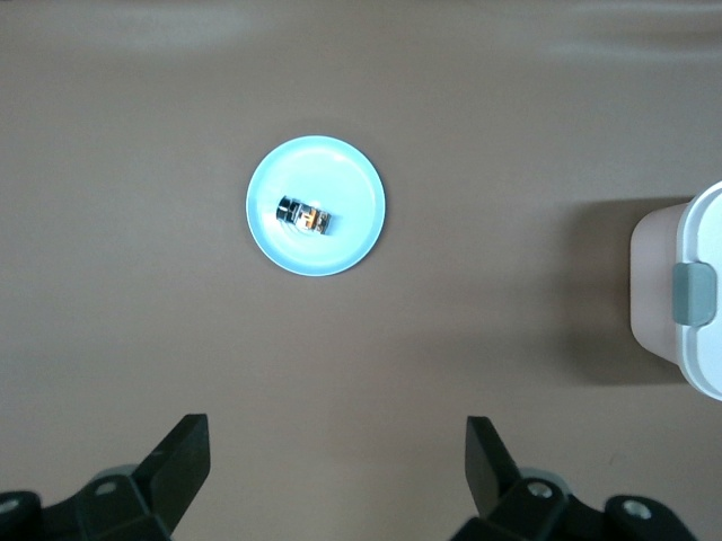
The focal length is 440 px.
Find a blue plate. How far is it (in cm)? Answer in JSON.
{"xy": [317, 169], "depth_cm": 59.3}
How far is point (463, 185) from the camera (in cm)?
59.5
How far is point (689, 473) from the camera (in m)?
0.613
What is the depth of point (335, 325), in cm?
60.9
